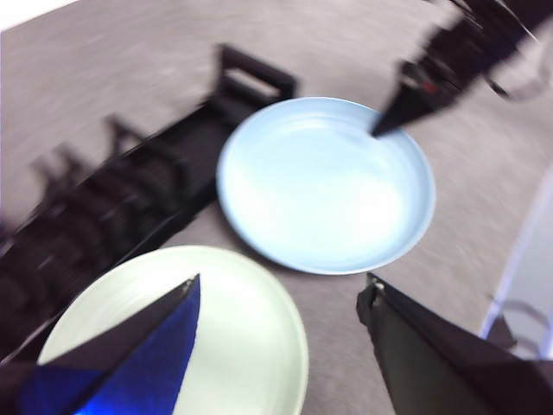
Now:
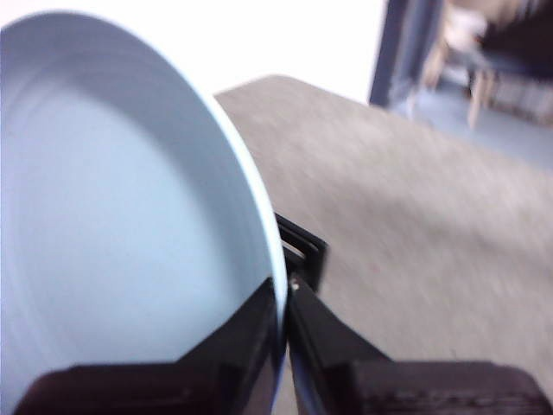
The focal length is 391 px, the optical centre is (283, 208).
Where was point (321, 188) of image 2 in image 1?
[302, 40]
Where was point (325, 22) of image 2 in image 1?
out of view
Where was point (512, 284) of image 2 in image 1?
[488, 118]
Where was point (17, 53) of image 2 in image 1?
out of view
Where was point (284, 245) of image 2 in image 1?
[258, 88]
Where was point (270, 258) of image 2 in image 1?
moved
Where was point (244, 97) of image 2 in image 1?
out of view
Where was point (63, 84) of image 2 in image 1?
out of view
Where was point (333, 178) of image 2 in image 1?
[315, 30]
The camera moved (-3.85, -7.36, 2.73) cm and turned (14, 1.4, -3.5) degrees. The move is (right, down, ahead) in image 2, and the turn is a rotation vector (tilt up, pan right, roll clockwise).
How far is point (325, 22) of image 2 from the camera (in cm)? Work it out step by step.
In image 1: out of view, so can't triangulate
Depth by eye ≈ 117.9 cm
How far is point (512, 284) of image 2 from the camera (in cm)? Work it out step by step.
In image 1: (488, 118)
Lens distortion: small
Without the rotation = (488, 118) rotated by (-14, -1.4, 3.5) degrees = (474, 227)
Parallax in y = 227 - 284 = -57 px
Pixels from centre = 227 - 208 = 19 px
Depth = (focal length × move down - pixels from centre × move ahead) / parallax = (391 × (-7.36) - 19 × 2.73) / (-57) = (-2877.76 - 51.87) / (-57) = -2929.63 / (-57) = 51.4 cm
